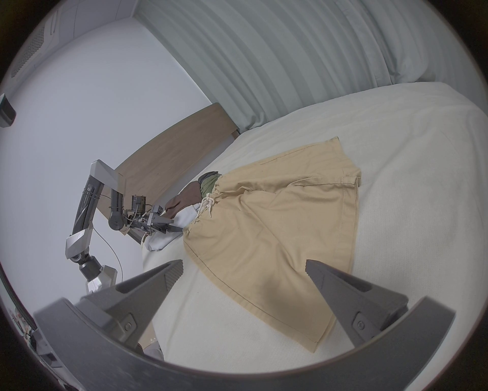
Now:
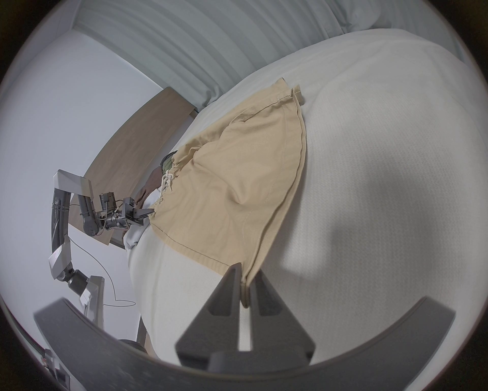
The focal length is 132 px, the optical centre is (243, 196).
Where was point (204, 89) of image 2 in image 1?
[250, 113]
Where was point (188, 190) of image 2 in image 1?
[234, 229]
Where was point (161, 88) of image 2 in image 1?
[210, 102]
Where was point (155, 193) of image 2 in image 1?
[190, 209]
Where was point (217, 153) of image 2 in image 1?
[274, 212]
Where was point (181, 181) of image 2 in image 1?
[223, 212]
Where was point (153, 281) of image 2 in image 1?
[179, 300]
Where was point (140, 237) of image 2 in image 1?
[165, 246]
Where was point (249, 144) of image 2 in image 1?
[307, 217]
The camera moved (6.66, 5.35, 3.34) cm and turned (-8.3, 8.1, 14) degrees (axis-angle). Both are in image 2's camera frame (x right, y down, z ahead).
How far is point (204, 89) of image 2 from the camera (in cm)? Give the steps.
In image 1: (250, 113)
Lens distortion: too large to triangulate
Estimated depth ≈ 103.6 cm
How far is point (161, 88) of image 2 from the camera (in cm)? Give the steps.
In image 1: (210, 102)
Lens distortion: too large to triangulate
Estimated depth ≈ 101.4 cm
